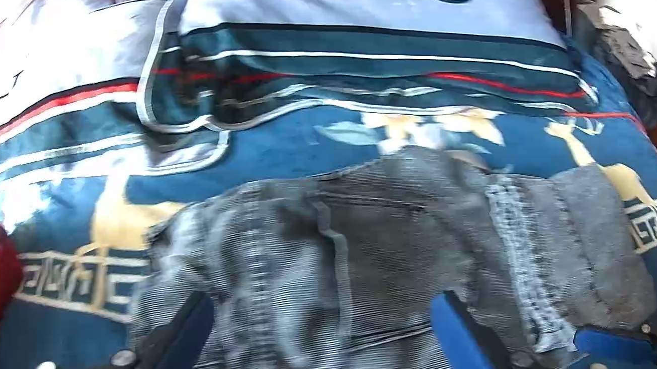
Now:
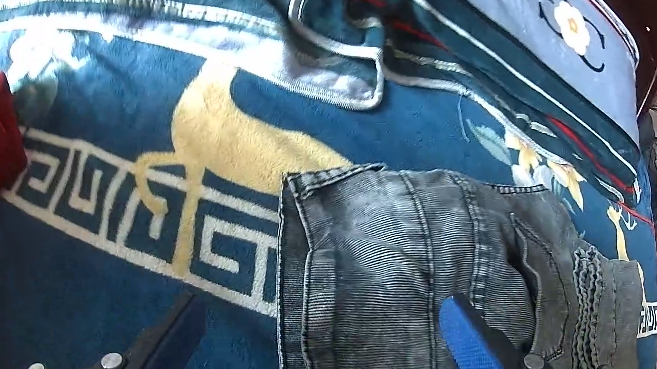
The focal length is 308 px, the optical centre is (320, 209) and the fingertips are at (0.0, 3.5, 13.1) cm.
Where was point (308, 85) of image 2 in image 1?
[165, 167]
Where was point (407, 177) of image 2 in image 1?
[204, 204]
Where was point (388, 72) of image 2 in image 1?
[229, 126]
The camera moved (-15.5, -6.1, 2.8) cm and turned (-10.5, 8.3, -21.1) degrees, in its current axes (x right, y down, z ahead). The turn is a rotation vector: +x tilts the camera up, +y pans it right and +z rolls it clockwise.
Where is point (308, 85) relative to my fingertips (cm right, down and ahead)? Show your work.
In image 1: (165, 167)
Lens distortion: too large to triangulate
Depth ≈ 22.3 cm
Right of the camera ≈ -0.9 cm
Down from the camera ≈ -9.5 cm
From the fingertips = (right, down, depth) − fingertips = (-0.9, -9.5, 22.3) − (0.0, 3.5, 13.1) = (-0.9, -13.0, 9.2) cm
Is that point where the fingertips would close? no
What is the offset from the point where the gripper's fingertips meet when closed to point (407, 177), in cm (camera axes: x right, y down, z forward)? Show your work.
In image 1: (204, 204)
Lens distortion: small
Without the rotation = (204, 204) rotated by (10.5, -8.3, 21.1) degrees = (167, 91)
Disparity in x = 167 − 407 = -240 px
Pixels from centre = 167 − 320 = -153 px
Depth = (focal length × move right − pixels from centre × move ahead) ÷ disparity = (308 × (-15.5) − (-153) × 2.8) ÷ (-240) = (-4774 − (-428.4)) ÷ (-240) = -4345.6 ÷ (-240) = 18.1 cm
Right of the camera ≈ 5.3 cm
Down from the camera ≈ -1.9 cm
From the fingertips = (right, down, depth) − fingertips = (5.3, -1.9, 18.1) − (0.0, 3.5, 13.1) = (5.3, -5.4, 5.0) cm
Is that point where the fingertips would close? no
